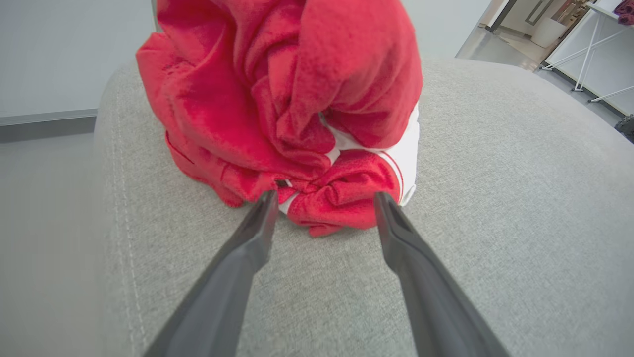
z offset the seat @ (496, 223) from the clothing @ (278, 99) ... 10.7cm
